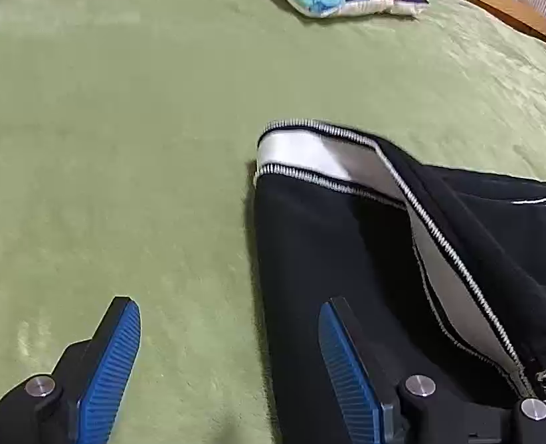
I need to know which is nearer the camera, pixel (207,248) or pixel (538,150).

pixel (207,248)

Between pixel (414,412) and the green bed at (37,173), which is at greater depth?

the green bed at (37,173)

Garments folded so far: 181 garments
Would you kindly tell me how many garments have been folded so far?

So far, 181 garments have been folded.

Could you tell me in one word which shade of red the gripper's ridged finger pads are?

Blue

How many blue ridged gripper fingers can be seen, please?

Two

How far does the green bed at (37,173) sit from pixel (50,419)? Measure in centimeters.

roughly 23.8 centimetres

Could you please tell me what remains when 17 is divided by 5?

A remainder of 2

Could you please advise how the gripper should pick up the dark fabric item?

Pinch a fold gently, then lift

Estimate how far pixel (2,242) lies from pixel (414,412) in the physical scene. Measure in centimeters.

roughly 24.2 centimetres

